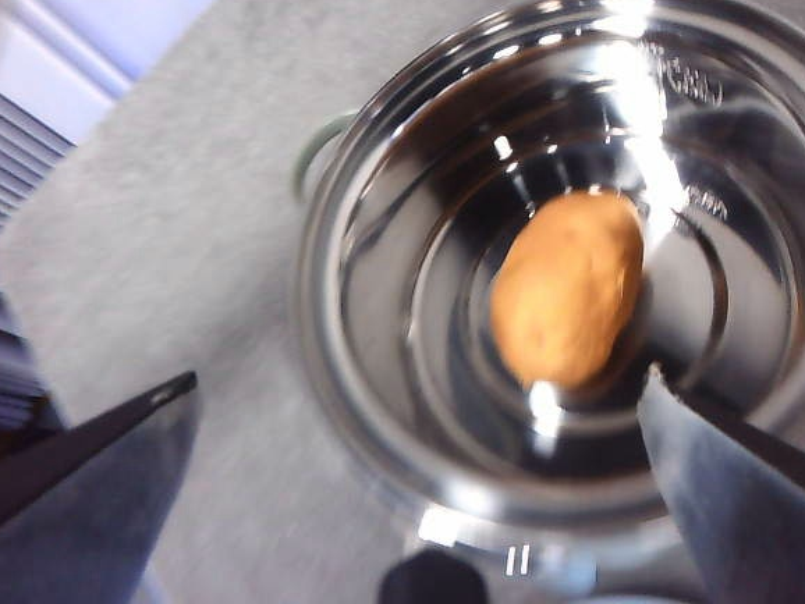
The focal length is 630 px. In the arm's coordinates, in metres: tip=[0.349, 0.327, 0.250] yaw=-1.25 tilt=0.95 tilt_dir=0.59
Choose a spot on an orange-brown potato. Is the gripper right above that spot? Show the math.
Orange-brown potato: pixel (568, 280)
Where the gripper would land: (523, 486)
Gap right in the picture ≈ 0.021 m
Gap up in the picture ≈ 0.087 m
Picture right, in the arm's axes = (cos(yaw), sin(yaw)) = (cos(-1.25), sin(-1.25)) = (0.315, -0.949)
Picture up, in the arm's axes = (-sin(yaw), cos(yaw)) = (0.949, 0.315)
Move = gap right * picture right + gap up * picture up = 0.021 * (0.315, -0.949) + 0.087 * (0.949, 0.315) = (0.089, 0.007) m
Goal = tip + move = (0.349, 0.327) + (0.089, 0.007) = (0.438, 0.334) m
Distance to move = sqrt(0.089^2 + 0.007^2) = 0.089 m
Lined up (within 0.02 m)? 0.089 >= 0.02, so no
